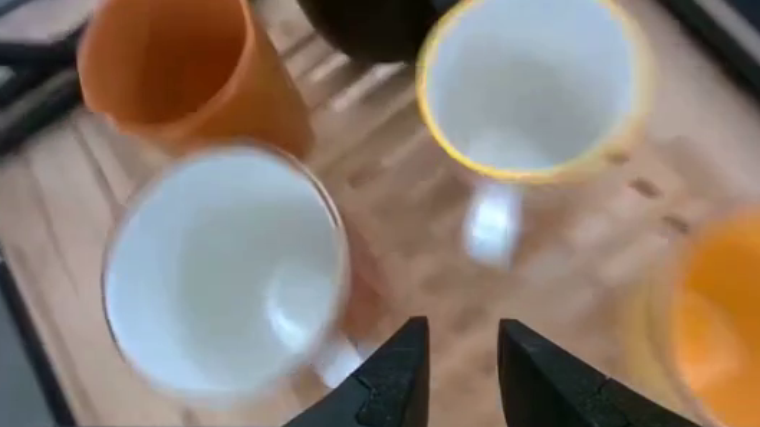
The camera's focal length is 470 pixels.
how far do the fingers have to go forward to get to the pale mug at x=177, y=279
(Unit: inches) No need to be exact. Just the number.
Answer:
3
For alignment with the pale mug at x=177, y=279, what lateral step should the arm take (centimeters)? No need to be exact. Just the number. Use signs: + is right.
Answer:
-11
